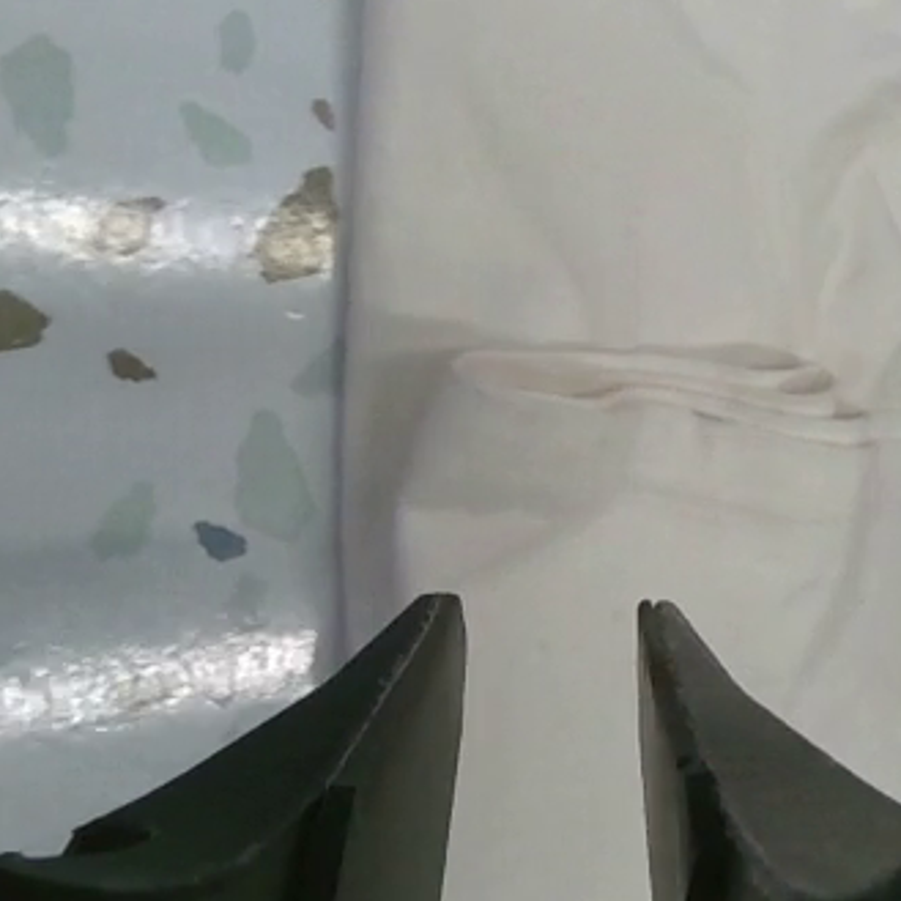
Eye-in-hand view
> Tell me if the tool tip is pointed at the cloth at column 738, row 64 with no more than 1.8cm of miss. True or false?
false
> How far forward of the tool tip is the cloth at column 738, row 64, along the tool axis? Report lengths in cm. Number only.
16.9
